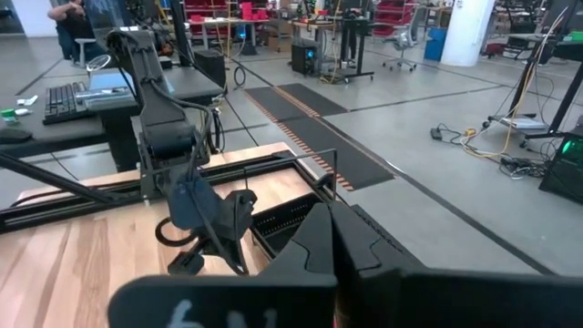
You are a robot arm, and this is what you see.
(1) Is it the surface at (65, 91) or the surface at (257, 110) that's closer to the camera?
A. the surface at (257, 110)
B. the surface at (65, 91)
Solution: B
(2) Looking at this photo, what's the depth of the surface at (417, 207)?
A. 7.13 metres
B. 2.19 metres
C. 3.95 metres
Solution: B
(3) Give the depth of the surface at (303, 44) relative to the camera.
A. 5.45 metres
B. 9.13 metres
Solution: A
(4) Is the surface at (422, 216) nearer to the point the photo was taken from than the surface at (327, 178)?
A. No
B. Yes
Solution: A
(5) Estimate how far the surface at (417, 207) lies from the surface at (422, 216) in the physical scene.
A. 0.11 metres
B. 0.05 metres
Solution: A
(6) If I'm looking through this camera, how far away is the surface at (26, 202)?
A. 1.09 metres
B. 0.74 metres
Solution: B
